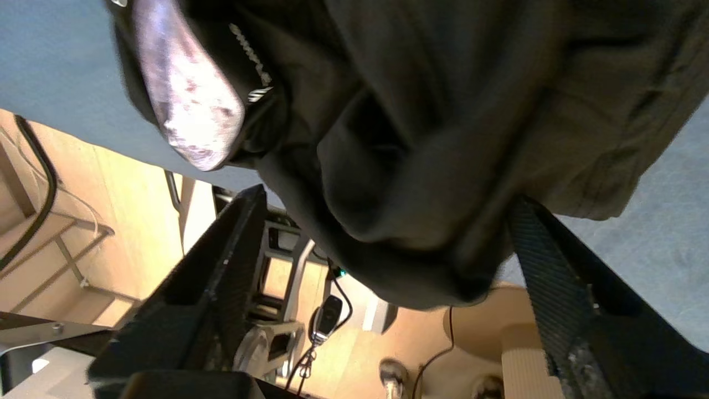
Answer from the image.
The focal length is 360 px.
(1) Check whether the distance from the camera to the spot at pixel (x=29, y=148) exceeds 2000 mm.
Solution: Nope.
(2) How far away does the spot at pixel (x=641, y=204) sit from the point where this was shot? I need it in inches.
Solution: 9.3 in.
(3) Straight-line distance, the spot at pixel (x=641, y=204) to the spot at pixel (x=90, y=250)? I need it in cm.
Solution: 173.2 cm.
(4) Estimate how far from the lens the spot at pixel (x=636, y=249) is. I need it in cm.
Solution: 26.1 cm.
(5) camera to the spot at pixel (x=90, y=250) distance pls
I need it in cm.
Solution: 141.5 cm.
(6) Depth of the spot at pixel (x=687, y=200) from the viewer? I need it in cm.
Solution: 22.8 cm.
